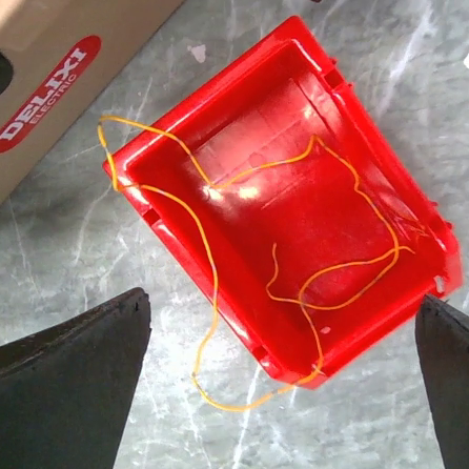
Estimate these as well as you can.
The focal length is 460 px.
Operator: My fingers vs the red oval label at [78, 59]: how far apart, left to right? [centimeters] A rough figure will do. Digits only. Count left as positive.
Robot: +11
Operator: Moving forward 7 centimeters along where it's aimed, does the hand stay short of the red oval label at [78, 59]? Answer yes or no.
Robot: yes
